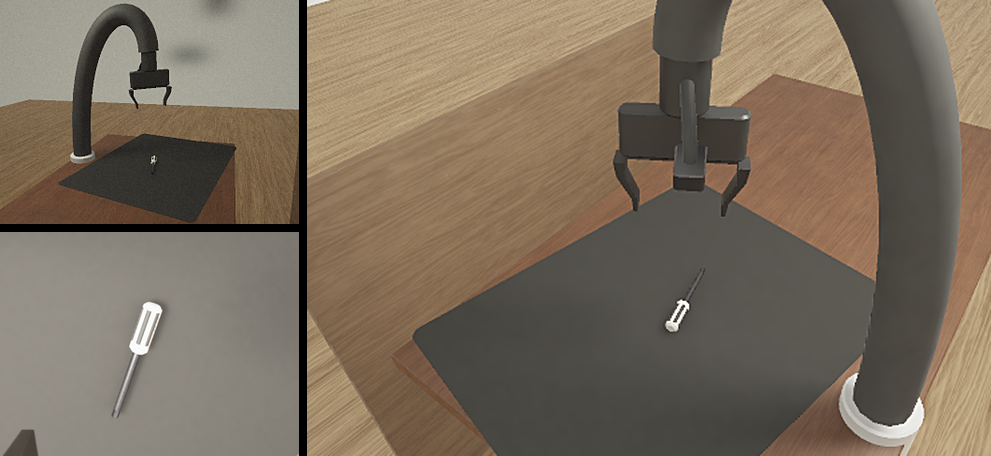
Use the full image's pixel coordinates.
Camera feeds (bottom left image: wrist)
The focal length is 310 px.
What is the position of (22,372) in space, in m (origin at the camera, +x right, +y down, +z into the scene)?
(-0.130, 0.029, 0.317)

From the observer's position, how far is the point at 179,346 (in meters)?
0.320

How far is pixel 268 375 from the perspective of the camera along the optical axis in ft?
1.110

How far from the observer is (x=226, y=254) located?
293 mm

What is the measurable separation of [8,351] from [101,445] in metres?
0.145

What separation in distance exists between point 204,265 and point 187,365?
10.3 cm

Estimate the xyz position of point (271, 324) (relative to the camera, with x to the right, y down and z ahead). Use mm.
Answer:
(121, -20, 319)

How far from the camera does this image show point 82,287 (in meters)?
0.293

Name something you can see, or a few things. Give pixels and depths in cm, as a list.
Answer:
- screwdriver (138, 347): 29.8 cm

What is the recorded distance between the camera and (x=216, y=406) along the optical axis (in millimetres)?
346

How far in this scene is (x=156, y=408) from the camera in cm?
34.2

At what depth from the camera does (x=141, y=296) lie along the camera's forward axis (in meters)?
0.300

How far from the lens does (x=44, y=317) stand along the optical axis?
11.81 inches
